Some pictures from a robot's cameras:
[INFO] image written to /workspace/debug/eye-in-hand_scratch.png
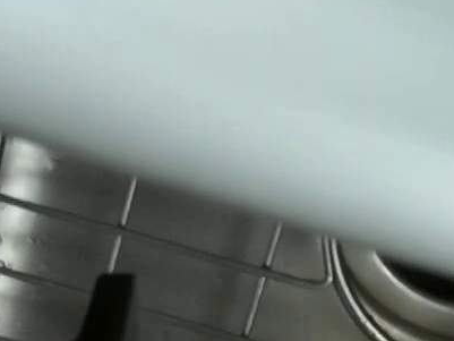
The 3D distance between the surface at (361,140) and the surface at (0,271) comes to 24.3 centimetres.
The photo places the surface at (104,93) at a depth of 13.0 centimetres.
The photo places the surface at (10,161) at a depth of 33.7 centimetres.
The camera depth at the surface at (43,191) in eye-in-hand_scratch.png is 34.0 centimetres.
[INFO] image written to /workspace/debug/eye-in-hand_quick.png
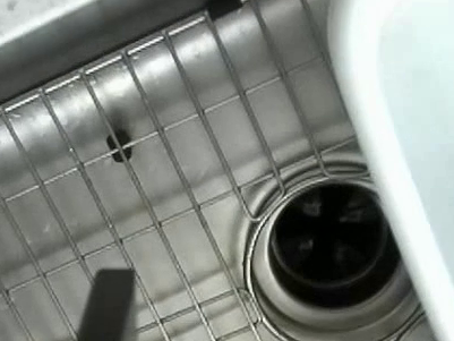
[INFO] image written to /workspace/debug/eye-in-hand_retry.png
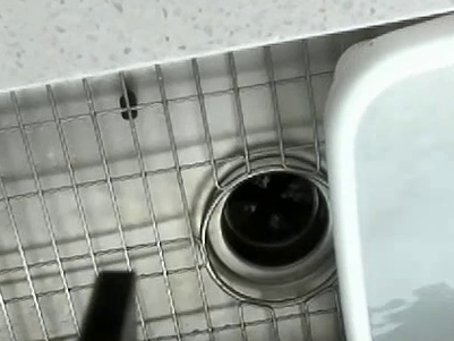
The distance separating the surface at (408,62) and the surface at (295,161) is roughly 26.8 centimetres.
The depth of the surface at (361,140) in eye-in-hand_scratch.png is 13.3 centimetres.
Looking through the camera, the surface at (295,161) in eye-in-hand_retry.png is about 69.5 centimetres away.
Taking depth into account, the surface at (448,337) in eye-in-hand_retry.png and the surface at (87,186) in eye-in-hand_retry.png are 32.5 centimetres apart.
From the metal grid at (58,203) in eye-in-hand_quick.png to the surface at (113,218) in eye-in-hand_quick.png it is 3.9 centimetres.
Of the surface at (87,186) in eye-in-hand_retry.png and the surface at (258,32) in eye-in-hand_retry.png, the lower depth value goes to the surface at (258,32) in eye-in-hand_retry.png.
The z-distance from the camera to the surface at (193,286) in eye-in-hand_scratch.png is 34.7 centimetres.
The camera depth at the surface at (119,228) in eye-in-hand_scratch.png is 34.0 centimetres.
